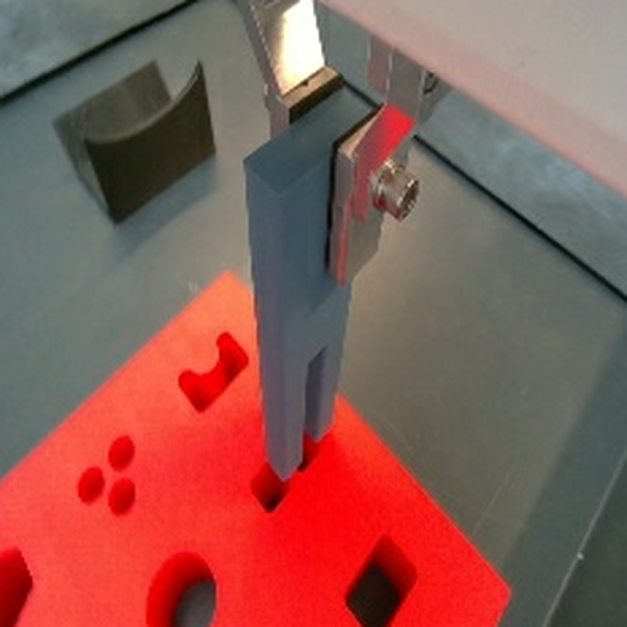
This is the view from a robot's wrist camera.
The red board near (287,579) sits 215 mm from the camera.
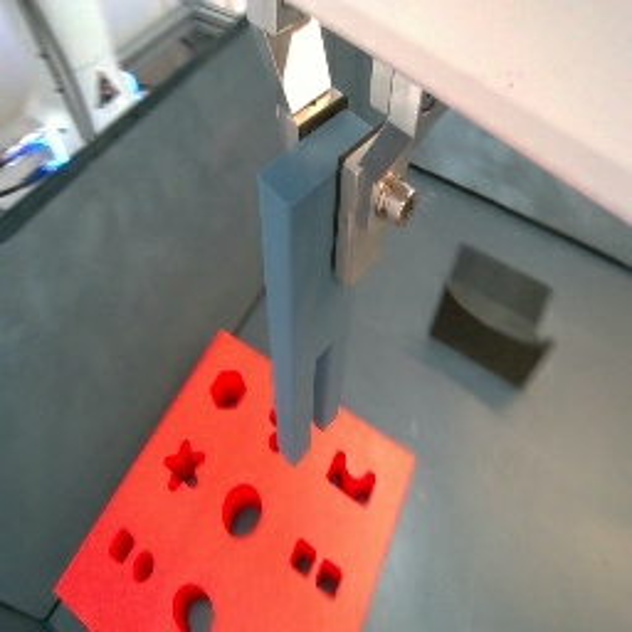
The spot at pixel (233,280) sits 491 mm from the camera.
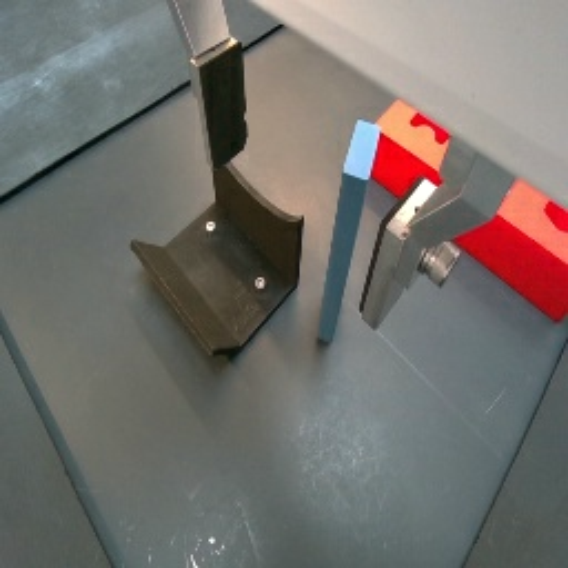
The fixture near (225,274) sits 342 mm from the camera.
